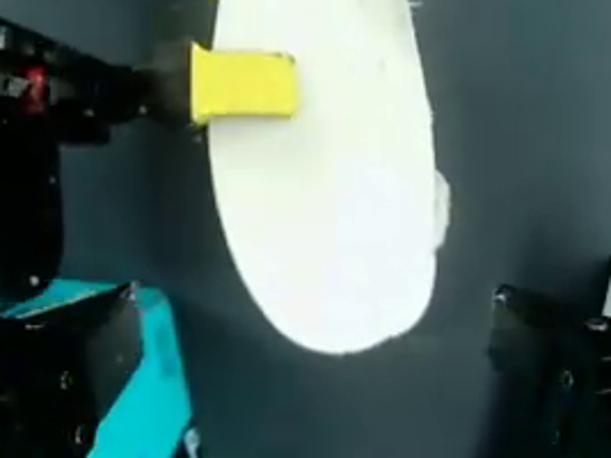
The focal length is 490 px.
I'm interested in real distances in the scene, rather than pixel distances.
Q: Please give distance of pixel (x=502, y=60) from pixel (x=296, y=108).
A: 8.6 inches
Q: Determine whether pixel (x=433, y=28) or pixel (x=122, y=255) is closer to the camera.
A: Pixel (x=433, y=28)
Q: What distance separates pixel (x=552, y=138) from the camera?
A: 12.8 inches
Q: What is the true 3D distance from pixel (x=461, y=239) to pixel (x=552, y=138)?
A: 4.0 inches
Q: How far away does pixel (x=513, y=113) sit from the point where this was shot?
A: 12.8 inches
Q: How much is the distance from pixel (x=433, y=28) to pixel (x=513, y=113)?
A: 3.4 inches
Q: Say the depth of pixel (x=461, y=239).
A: 13.9 inches
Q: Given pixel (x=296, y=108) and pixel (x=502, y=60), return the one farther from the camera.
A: Pixel (x=502, y=60)
